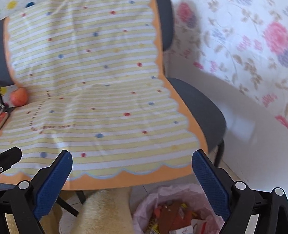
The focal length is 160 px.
Prompt: the depth at the spot at pixel [29, 24], in inches?
Response: 14.5 inches.

Prompt: the depth at the spot at pixel [106, 219], in inches?
Response: 11.7 inches.

Prompt: the depth at the pink liner near [150, 198], in inches?
Response: 16.2 inches.

Prompt: the depth at the spot at pixel [185, 103], in inches?
Response: 16.9 inches.

Prompt: the depth at the spot at pixel [21, 13], in inches?
Response: 13.7 inches.

